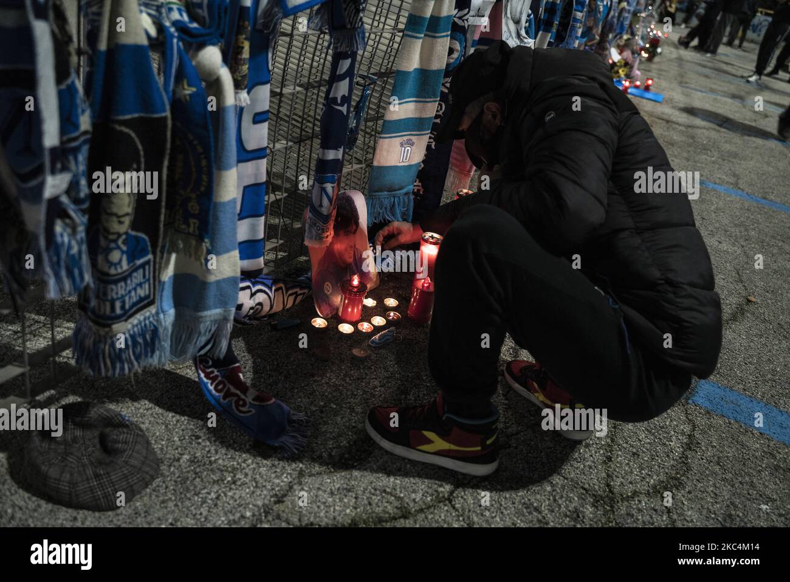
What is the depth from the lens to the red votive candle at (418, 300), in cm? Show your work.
Edges: (427, 276), (417, 324)
True size parallel to the image plane ≈ 22.3 cm
Apparent size = √((427 - 417)² + (324 - 276)²) = 49 px
Focal length ≈ 620 px
Distance from the camera = focal length · true size / apparent size = 620 · 22.3 / 49 = 282.2 cm
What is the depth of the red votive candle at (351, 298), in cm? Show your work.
Edges: (358, 274), (345, 322)
True size parallel to the image plane ≈ 22.0 cm
Apparent size = √((358 - 345)² + (322 - 274)²) = 50 px
Distance from the camera = focal length · true size / apparent size = 620 · 22.0 / 50 = 272.8 cm
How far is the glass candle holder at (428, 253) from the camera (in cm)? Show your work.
Edges: (429, 232), (418, 280)
True size parallel to the image plane ≈ 22.0 cm
Apparent size = √((429 - 418)² + (280 - 232)²) = 49 px
Distance from the camera = focal length · true size / apparent size = 620 · 22.0 / 49 = 278.4 cm
